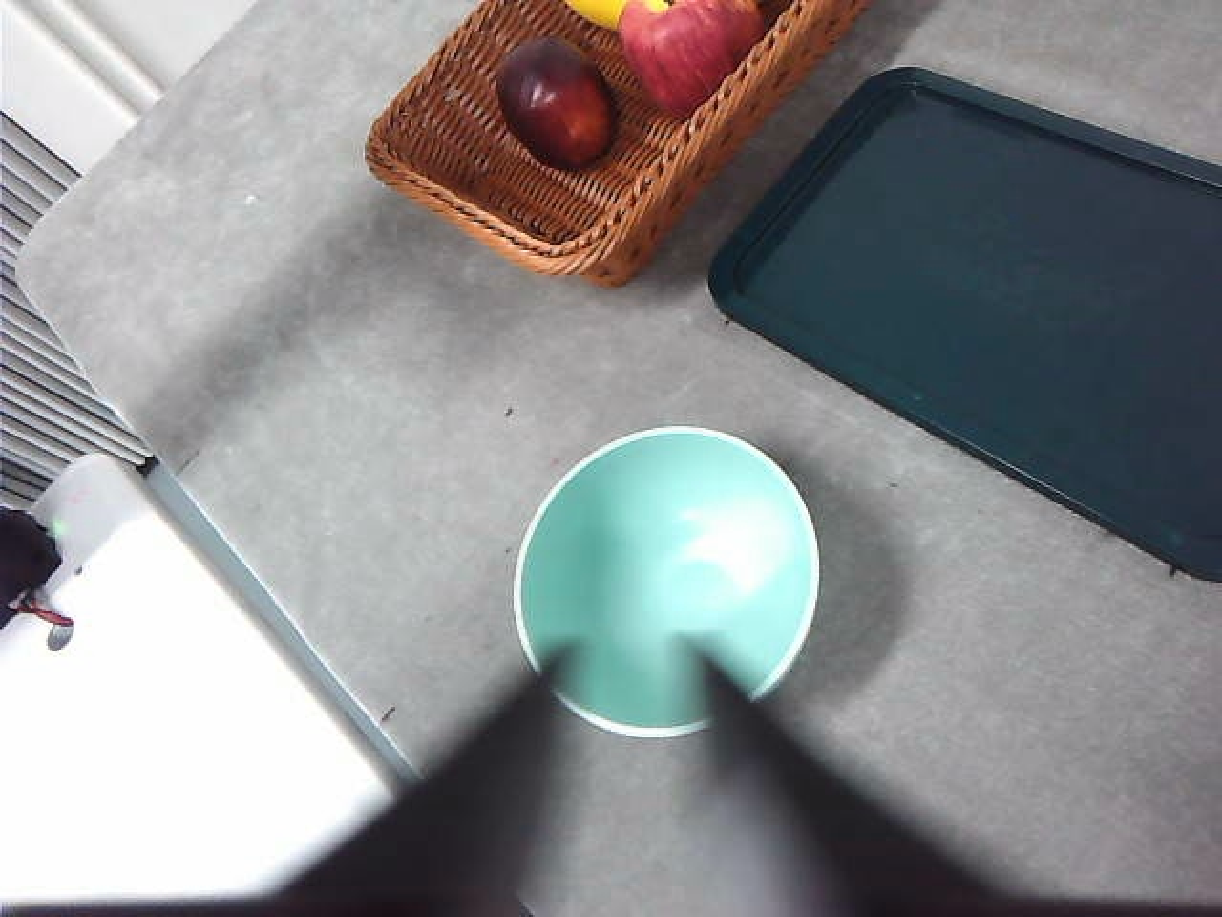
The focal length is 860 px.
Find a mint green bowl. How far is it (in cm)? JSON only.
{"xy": [667, 574], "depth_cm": 37.7}
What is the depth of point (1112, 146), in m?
0.385
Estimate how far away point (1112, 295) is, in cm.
36.0
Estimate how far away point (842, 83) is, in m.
0.460
